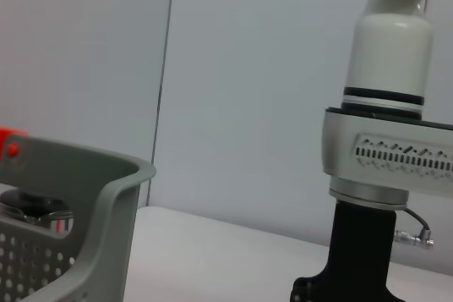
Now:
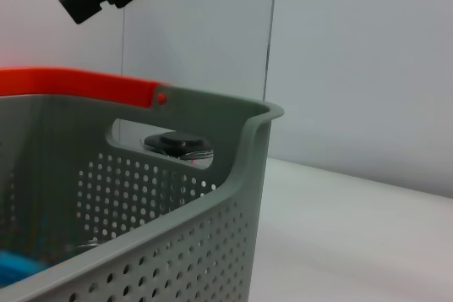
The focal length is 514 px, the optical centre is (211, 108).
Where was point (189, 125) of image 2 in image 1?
[46, 184]
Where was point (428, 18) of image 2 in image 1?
[317, 67]
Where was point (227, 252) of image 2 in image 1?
out of view
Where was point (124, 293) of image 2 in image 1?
out of view
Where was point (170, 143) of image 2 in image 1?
[31, 200]
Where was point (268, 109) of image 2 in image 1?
[136, 169]
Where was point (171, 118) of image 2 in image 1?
[23, 174]
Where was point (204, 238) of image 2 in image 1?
out of view
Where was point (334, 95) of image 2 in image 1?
[225, 141]
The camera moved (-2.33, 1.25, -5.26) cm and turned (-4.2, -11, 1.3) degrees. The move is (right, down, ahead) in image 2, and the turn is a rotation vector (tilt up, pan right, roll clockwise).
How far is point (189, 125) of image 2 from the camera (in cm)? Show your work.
In image 1: (46, 184)
Lens distortion: small
With the camera's turn undone = (46, 184) rotated by (4.2, 11, -1.3) degrees = (152, 146)
Shift in x = 152 - 189 = -37 px
Pixels from centre = 152 - 211 = -59 px
Depth = (focal length * move right - pixels from centre * move ahead) / shift = (514 * (-2.33) - (-59) * (-5.26)) / (-37) = (-1197.62 - 310.34) / (-37) = -1507.96 / (-37) = 40.8 cm
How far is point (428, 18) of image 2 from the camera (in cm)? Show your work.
In image 1: (317, 67)
Lens distortion: small
With the camera's turn undone = (317, 67) rotated by (4.2, 11, -1.3) degrees = (426, 21)
Shift in y = 21 - 18 = 3 px, too small to triangulate
Depth: about 78.6 cm
